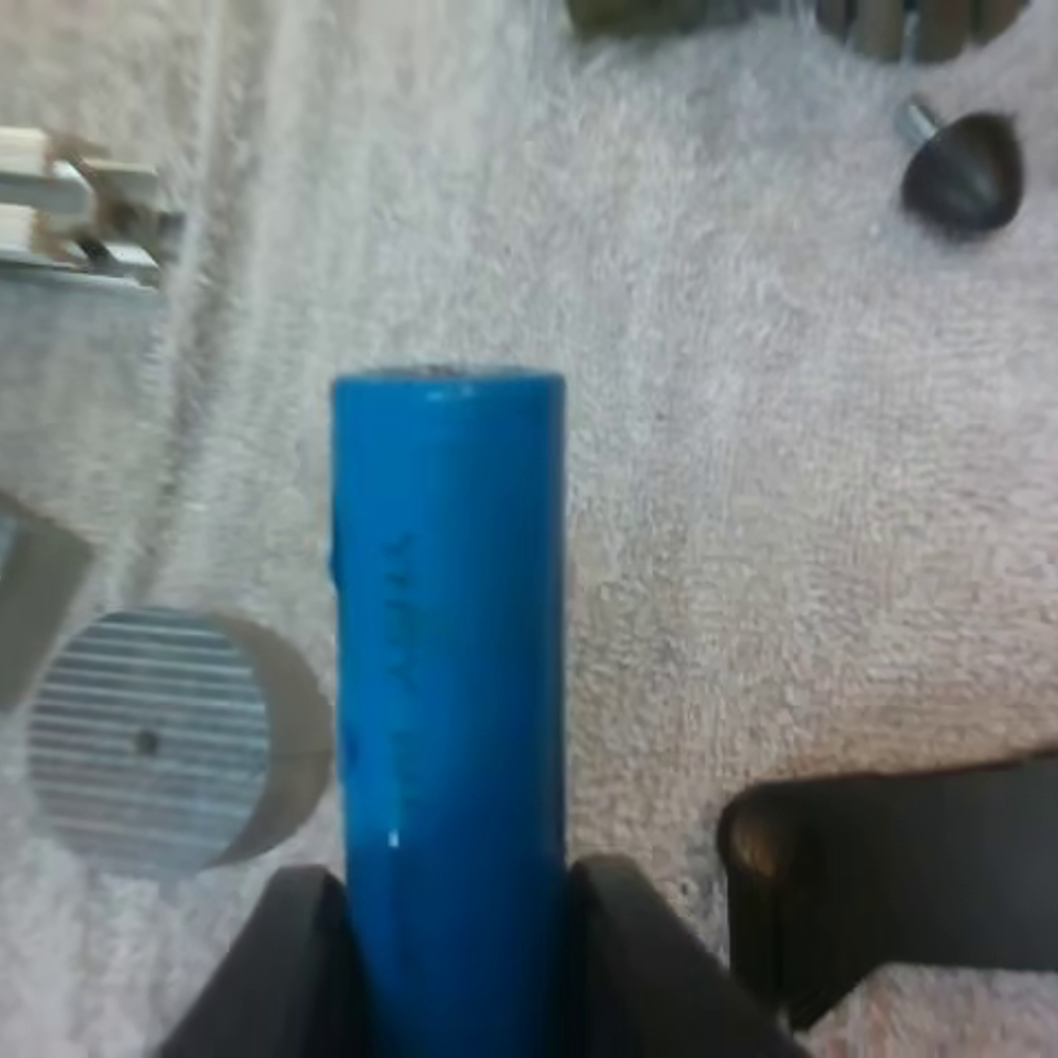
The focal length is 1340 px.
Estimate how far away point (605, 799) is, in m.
0.24
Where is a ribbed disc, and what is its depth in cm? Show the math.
Position in the image: (146, 737)
Endpoints: (149, 609), (149, 876)
Size in pixels = 876 - 609 = 267 px
Physical size ~ 4.7 cm
Depth = focal length * physical size / size in pixels = 1340 * 4.7 / 267 = 23.6 cm
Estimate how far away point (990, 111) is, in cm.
23.2
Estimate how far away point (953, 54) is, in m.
0.23
